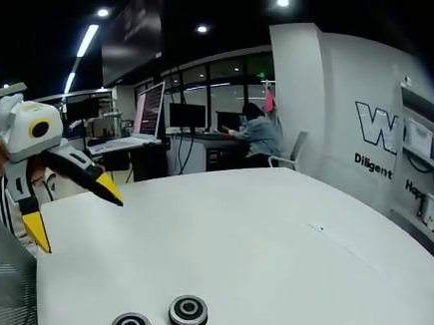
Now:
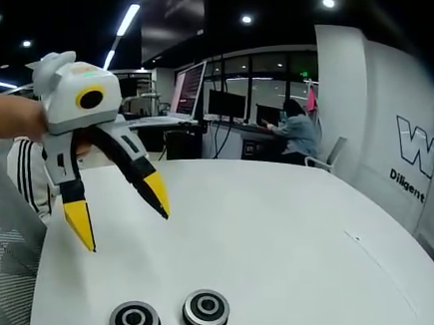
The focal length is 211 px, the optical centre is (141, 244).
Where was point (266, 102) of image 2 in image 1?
[226, 107]
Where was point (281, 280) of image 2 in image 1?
[251, 277]
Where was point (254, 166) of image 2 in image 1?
[217, 175]
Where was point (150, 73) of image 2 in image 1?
[110, 91]
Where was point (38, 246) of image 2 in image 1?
[30, 276]
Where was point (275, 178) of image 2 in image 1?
[239, 185]
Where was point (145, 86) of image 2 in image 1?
[106, 105]
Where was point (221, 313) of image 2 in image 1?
[201, 312]
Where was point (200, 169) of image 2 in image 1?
[166, 185]
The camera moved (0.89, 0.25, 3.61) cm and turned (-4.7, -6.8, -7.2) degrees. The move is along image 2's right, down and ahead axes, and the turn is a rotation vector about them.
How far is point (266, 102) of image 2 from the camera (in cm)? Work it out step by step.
Same point in image 1: (226, 107)
Lens distortion: too large to triangulate
Estimated depth ≈ 257.8 cm
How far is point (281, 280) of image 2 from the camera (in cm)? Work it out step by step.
Same point in image 1: (251, 277)
Lens distortion: too large to triangulate
Estimated depth ≈ 21.1 cm
